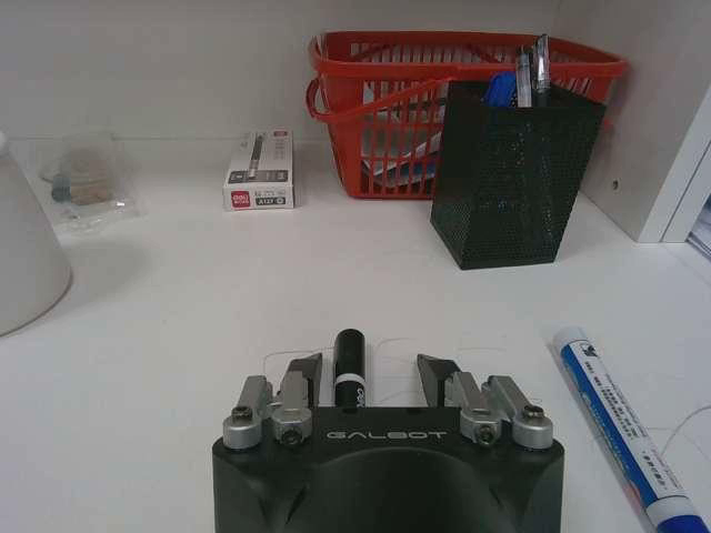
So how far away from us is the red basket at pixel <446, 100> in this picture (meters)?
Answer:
0.293 m
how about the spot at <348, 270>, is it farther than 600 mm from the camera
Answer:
Nope
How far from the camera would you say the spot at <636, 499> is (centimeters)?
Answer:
17.4 cm
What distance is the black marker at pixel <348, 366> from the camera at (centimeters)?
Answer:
20.9 cm
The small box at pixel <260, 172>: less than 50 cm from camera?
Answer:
Yep
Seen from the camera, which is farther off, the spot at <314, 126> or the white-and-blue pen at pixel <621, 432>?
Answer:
The spot at <314, 126>
